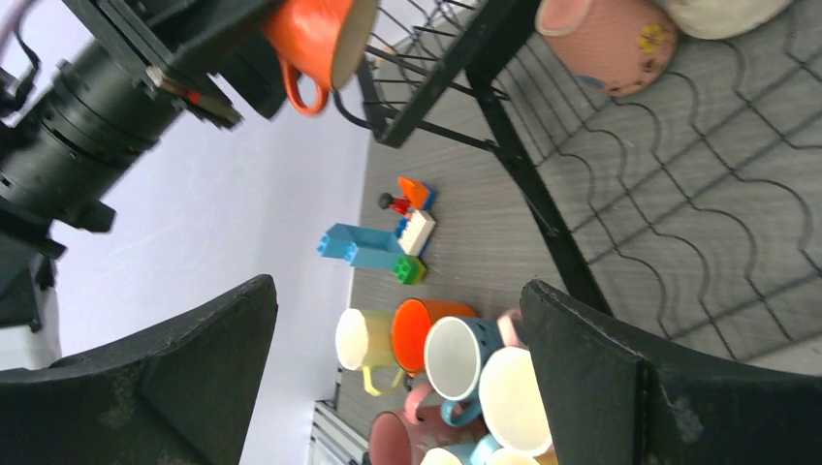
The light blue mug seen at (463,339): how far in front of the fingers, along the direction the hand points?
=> 11.5 cm
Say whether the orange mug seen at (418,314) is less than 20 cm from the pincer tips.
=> no
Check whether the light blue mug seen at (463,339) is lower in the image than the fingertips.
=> yes
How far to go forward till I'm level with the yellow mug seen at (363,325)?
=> 18.3 cm
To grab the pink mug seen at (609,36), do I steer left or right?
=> right
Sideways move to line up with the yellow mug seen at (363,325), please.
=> left: 5.1 cm
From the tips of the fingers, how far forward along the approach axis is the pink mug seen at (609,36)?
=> 25.3 cm
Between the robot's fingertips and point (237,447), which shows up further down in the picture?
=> point (237,447)
